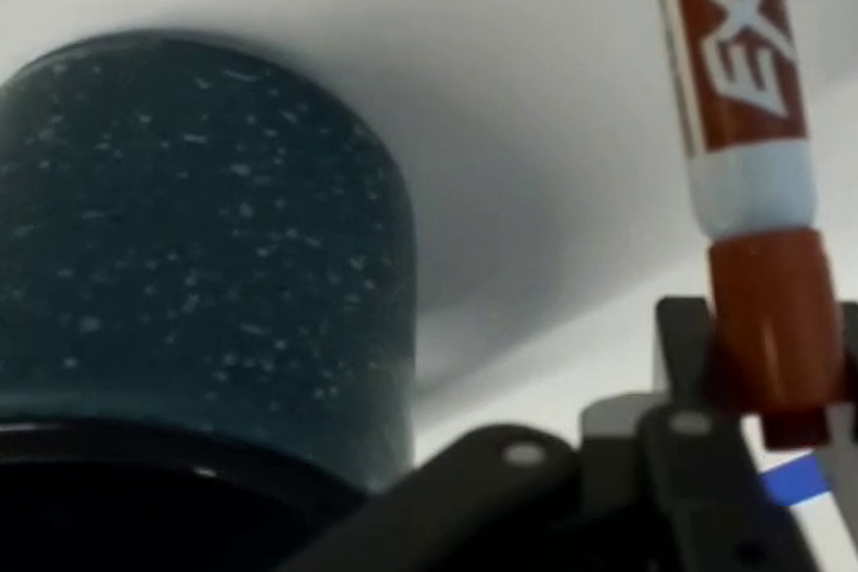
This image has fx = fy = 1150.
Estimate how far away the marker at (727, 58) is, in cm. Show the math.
True span ~ 1.6 cm
Edge pixels: (673, 68), (794, 47)
Span in the image = sqrt((794 - 673)**2 + (68 - 47)**2) = 123 px
Distance from the camera = focal length * true span / span in the image = 1150 * 1.6 / 123 = 15.0 cm
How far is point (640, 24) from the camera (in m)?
0.22
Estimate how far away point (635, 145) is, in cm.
24.6
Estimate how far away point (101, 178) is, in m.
0.19
